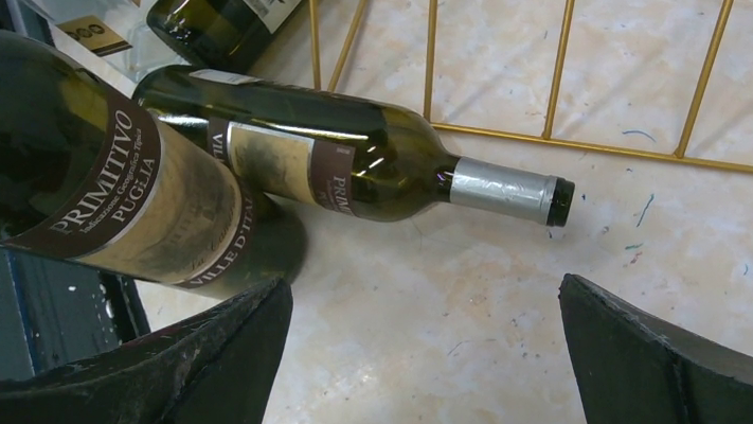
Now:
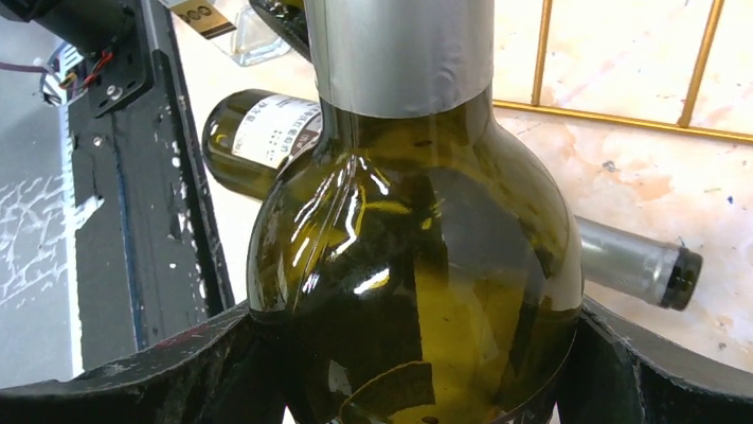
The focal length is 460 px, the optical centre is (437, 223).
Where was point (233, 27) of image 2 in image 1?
[128, 45]
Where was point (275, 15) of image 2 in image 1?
[176, 36]
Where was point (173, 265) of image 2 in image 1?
[72, 288]
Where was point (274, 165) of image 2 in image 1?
hidden
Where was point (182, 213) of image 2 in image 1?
hidden
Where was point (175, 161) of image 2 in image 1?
hidden
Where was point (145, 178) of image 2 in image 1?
hidden
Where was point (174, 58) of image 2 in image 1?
hidden
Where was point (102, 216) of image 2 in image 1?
out of view
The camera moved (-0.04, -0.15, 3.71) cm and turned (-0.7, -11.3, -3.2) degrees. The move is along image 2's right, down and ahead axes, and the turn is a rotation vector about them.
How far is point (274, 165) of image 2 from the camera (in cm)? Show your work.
Match in image 1: hidden, so can't triangulate
Estimated depth: about 25.7 cm
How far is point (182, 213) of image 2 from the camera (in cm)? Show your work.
Match in image 1: hidden, so can't triangulate
Estimated depth: about 37.0 cm
